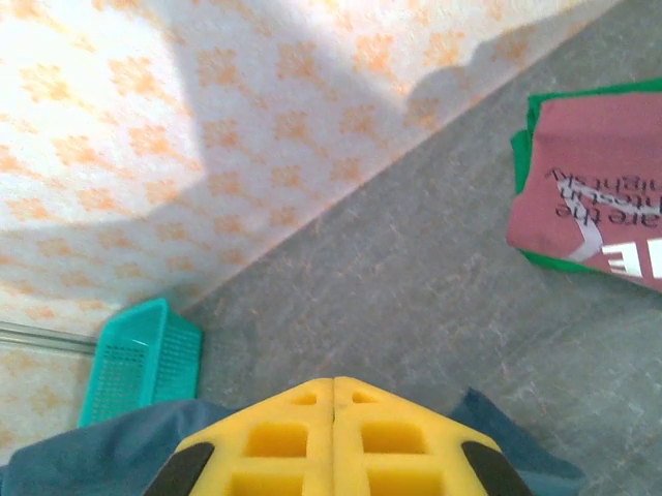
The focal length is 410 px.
If I drew a straight line from pixel (171,131) to the dark red shirt seen at (600,175), how long would it be? In centimeters, please. Roughly 49.4cm
If I drew a straight line from pixel (389,179) to pixel (607,231), how long would it be? In centimeters, please. Roughly 33.6cm
If I drew a straight line from pixel (534,358) to pixel (484,189), how long would it be? In centimeters, please. Roughly 21.3cm
